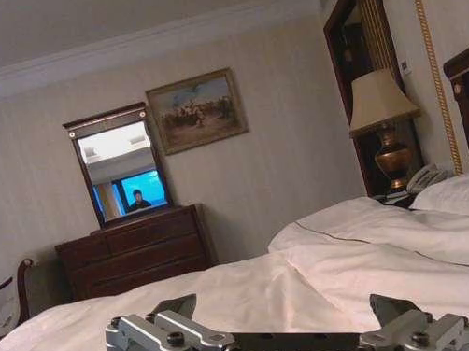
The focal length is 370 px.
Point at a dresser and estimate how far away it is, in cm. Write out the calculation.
Pixel: (160, 246)
Opposite edges: (66, 273), (204, 233)
Apparent span = sqrt((204 - 66)^2 + (273 - 233)^2) = 144 px
True span: about 113.3 cm
Distance = focal length * true span / apparent span = 370 * 113.3 / 144 = 291.1 cm
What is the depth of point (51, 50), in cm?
309.7
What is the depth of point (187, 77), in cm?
335.8
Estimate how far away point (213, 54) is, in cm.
336.3
